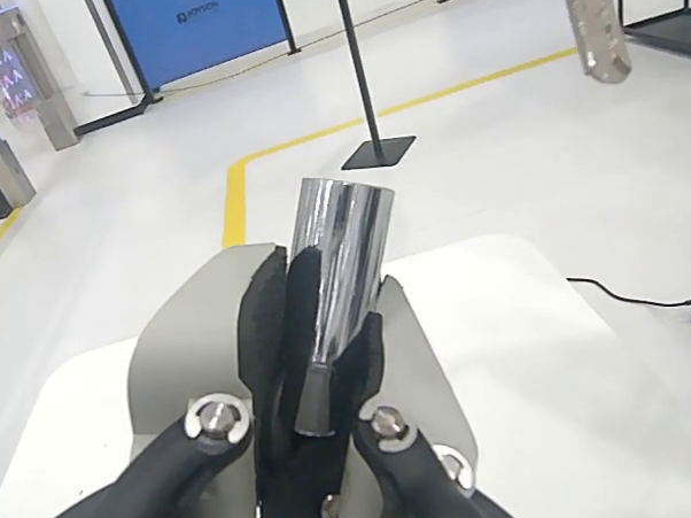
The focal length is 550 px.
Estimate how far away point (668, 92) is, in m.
2.146
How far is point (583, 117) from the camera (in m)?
2.200
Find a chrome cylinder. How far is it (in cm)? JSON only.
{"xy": [341, 225], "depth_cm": 10.6}
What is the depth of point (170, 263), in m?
2.318
